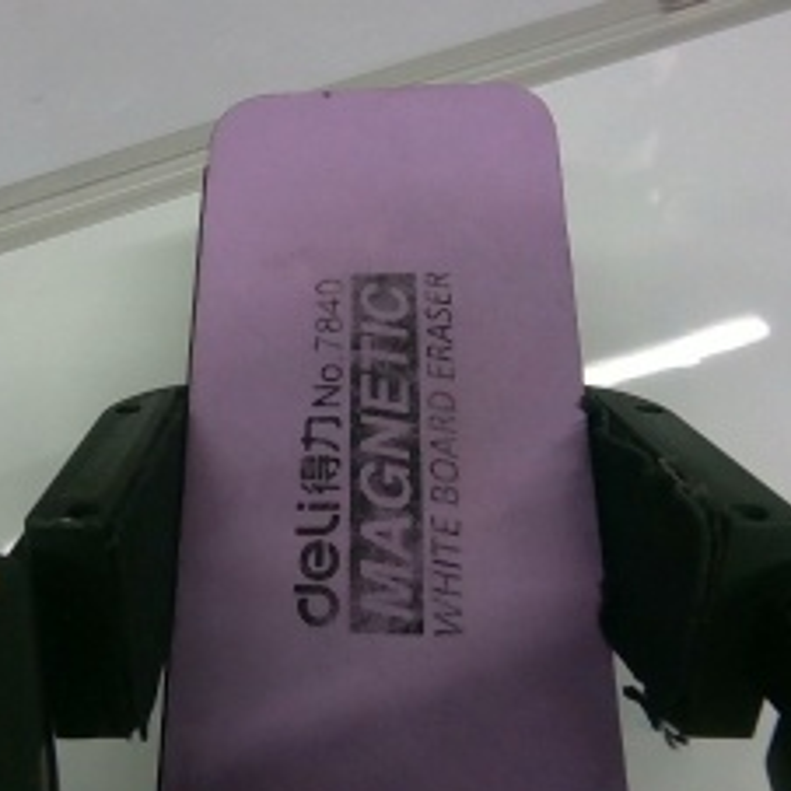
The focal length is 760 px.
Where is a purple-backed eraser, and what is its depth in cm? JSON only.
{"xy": [393, 698], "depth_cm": 7.7}
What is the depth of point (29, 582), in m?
0.07
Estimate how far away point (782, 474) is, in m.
0.13
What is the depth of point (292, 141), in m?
0.10
